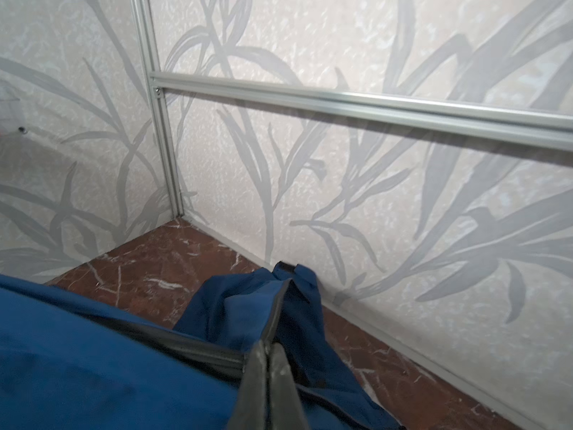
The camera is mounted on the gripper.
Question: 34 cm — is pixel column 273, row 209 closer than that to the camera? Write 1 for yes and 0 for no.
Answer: 0

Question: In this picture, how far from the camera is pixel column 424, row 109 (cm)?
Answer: About 31.7 cm.

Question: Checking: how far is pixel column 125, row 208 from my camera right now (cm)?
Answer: Somewhere near 68.6 cm.

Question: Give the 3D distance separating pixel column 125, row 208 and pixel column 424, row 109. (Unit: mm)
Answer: Around 760 mm, point to point.

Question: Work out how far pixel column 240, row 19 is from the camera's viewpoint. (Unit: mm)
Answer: Looks like 448 mm.

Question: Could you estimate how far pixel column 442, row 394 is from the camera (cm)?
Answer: 41.8 cm, roughly.

